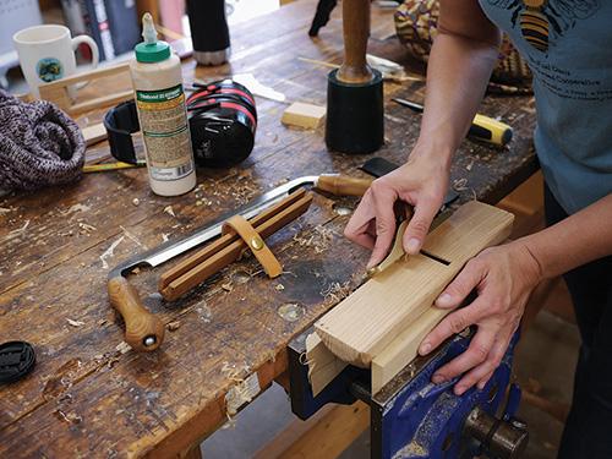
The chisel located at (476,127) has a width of 29 mm.
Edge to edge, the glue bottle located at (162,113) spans 54 mm.
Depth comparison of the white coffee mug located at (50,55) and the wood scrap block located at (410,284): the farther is the white coffee mug.
